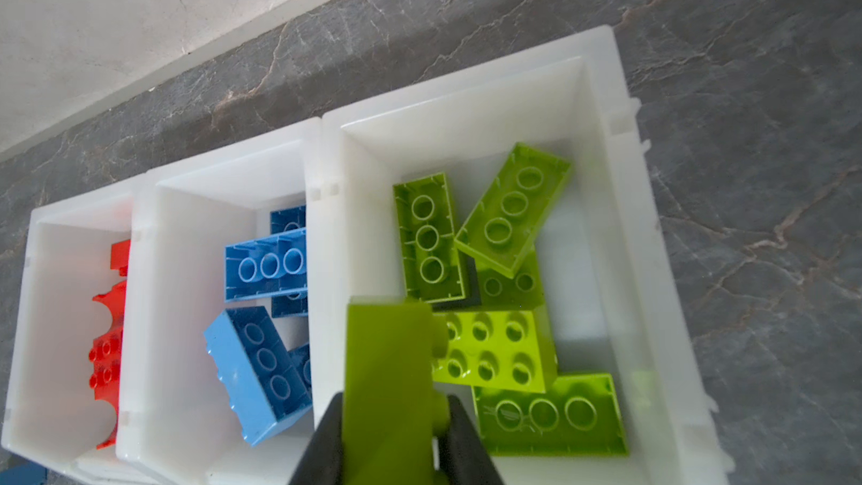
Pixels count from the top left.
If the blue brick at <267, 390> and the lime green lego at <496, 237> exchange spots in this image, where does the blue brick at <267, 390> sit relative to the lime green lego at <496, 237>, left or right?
right
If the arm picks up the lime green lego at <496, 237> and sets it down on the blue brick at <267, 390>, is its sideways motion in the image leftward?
yes
